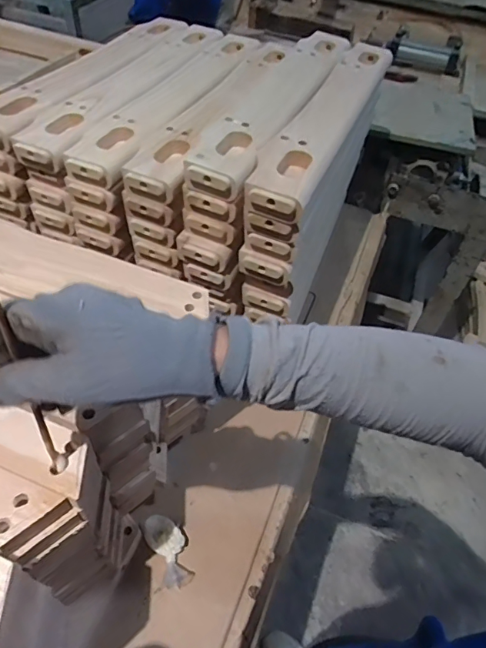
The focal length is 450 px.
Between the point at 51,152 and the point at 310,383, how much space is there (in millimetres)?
439

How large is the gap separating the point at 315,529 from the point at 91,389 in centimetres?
123.0

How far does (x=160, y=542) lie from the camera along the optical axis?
50.9cm

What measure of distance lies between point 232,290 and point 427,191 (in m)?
0.64

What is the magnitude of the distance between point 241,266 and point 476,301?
1.34 m

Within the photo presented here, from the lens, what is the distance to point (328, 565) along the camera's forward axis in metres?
1.24

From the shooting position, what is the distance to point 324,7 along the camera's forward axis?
1.58 m

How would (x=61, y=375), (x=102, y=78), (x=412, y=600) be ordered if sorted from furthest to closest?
(x=412, y=600) → (x=102, y=78) → (x=61, y=375)

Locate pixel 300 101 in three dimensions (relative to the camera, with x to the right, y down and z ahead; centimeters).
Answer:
(7.5, -29.1, 59.4)

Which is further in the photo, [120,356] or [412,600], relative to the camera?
[412,600]

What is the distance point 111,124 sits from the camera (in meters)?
0.57

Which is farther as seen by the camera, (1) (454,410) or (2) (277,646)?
(2) (277,646)

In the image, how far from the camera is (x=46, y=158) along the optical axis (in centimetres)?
53.2

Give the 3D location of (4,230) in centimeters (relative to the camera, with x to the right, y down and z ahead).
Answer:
(-25.4, -10.0, 48.3)

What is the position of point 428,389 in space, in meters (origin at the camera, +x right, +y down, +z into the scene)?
(0.113, 0.040, 0.275)

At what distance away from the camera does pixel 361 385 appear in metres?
0.27

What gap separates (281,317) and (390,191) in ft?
2.00

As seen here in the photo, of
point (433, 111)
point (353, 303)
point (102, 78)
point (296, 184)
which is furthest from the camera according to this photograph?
point (433, 111)

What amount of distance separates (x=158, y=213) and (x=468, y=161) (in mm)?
914

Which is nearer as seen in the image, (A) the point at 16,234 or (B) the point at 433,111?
(A) the point at 16,234

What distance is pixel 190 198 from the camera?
1.656 ft

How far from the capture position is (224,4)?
5.444 feet

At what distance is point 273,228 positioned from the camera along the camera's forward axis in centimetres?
48.2
